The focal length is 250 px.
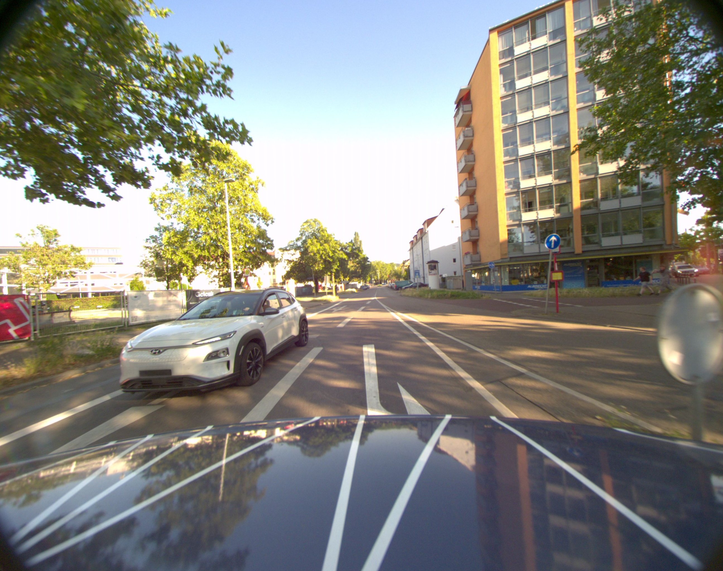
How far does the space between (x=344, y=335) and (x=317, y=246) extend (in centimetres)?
2396

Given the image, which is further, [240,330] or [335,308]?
[335,308]

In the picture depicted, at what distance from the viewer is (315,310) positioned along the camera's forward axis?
62.3ft

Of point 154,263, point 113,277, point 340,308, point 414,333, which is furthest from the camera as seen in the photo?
point 113,277

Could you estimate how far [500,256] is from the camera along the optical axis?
2230cm

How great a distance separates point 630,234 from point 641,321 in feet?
56.2

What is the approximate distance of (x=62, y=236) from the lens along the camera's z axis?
77.3 ft

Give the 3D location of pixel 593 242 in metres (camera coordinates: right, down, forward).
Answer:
(18.09, -3.62, 19.87)

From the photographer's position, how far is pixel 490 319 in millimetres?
10655

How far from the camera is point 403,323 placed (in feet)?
32.4

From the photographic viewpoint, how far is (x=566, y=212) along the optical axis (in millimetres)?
20738

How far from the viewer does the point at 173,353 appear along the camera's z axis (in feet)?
11.1

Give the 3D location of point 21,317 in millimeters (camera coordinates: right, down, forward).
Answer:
(-10963, 945, 8156)

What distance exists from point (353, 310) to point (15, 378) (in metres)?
13.4

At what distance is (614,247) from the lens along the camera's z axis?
19091 mm

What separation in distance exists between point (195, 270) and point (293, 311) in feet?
59.6

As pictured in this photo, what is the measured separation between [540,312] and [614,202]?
48.8 feet

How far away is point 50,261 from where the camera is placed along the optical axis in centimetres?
2178

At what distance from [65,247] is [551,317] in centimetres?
3776

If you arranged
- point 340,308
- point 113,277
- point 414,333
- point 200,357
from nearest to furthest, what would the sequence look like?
1. point 200,357
2. point 414,333
3. point 340,308
4. point 113,277

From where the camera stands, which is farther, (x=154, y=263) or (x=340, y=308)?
(x=154, y=263)

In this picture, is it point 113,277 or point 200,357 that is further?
point 113,277

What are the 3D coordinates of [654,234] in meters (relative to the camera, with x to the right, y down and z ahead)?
(21.87, -4.08, 19.07)
